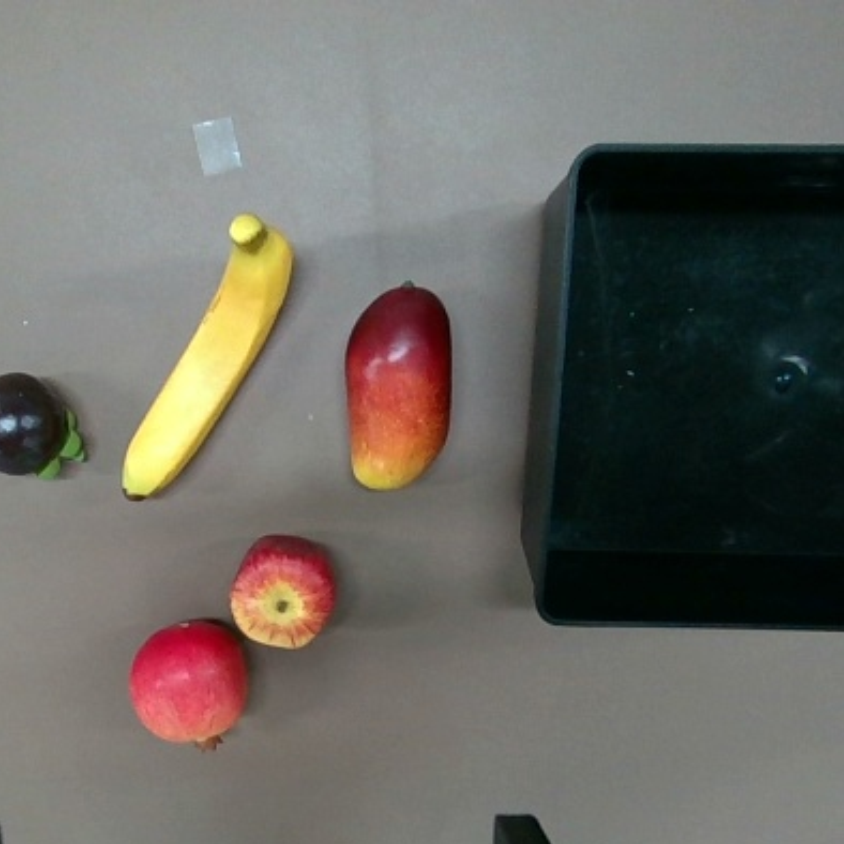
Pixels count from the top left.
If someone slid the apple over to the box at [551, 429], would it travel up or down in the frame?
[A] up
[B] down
[A]

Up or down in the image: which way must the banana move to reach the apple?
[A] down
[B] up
[A]

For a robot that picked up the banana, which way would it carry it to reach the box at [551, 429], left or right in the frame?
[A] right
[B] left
[A]

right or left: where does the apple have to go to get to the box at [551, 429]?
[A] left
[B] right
[B]

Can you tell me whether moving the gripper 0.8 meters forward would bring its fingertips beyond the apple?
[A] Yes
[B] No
[A]

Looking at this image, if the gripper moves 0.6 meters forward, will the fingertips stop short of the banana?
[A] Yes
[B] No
[B]

